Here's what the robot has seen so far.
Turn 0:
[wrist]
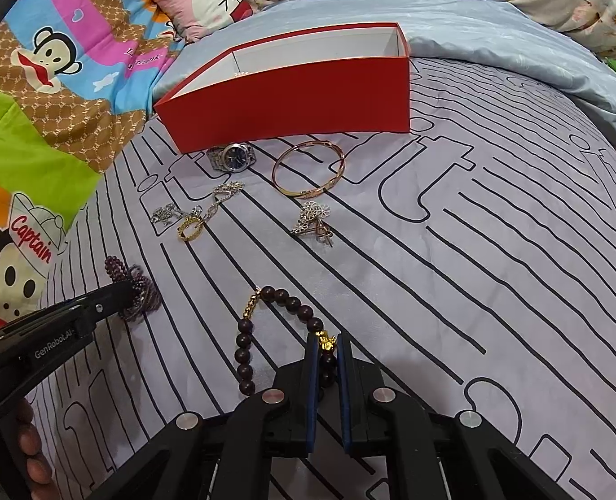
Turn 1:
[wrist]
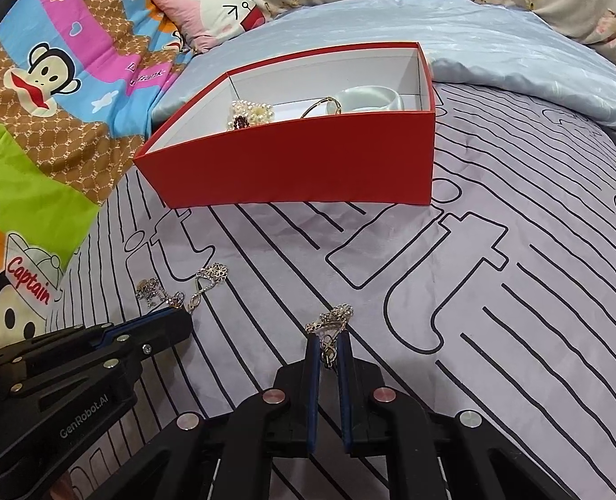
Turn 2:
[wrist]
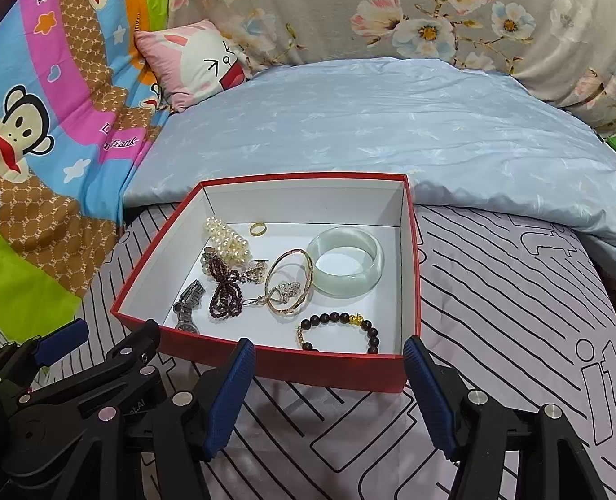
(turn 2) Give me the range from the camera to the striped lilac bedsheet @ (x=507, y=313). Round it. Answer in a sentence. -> It's roughly 19 cm from the lens.
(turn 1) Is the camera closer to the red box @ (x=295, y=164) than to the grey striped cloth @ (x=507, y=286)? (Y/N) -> N
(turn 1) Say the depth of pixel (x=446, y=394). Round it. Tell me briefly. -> Roughly 10 cm from the viewpoint.
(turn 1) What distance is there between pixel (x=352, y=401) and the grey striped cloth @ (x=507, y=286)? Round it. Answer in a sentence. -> It comes to 11 cm.
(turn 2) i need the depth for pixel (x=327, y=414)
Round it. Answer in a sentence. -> I'd estimate 17 cm.
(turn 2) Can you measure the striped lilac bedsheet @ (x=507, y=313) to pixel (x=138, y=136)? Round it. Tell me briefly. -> roughly 70 cm
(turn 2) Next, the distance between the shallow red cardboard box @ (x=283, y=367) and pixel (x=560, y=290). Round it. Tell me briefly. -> Estimated: 28 cm.
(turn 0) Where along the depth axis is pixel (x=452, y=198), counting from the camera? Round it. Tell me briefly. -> Roughly 16 cm from the viewpoint.
